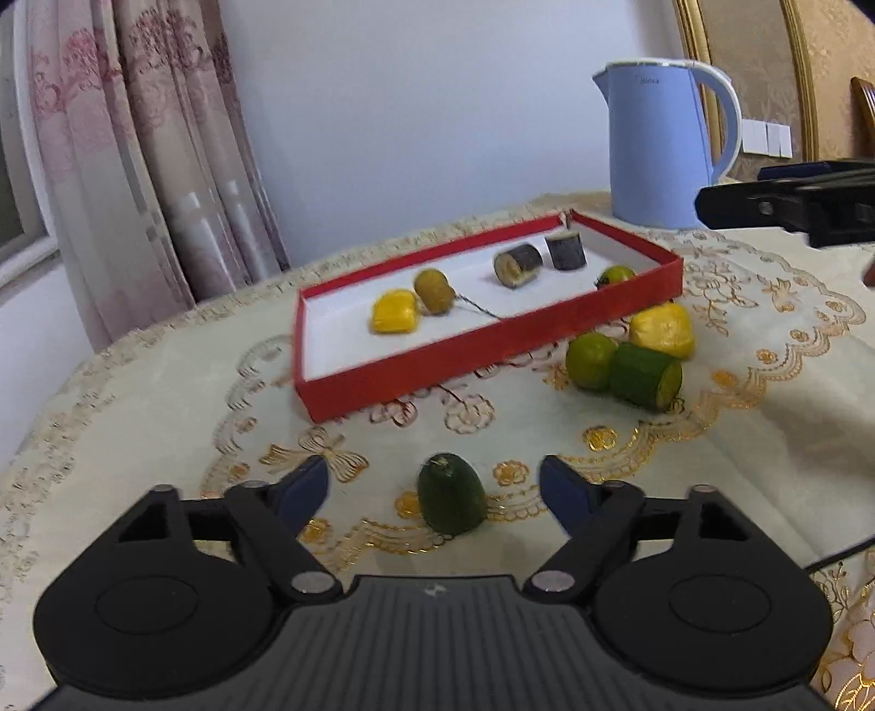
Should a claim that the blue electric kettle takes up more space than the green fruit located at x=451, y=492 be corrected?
no
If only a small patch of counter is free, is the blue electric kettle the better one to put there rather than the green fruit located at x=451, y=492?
no
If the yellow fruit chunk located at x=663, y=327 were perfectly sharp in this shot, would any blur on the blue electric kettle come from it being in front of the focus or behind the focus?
behind the focus
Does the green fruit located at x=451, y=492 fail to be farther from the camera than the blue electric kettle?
yes
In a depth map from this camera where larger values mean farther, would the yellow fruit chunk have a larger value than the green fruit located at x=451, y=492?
yes
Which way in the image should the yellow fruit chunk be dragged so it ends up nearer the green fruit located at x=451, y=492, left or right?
left
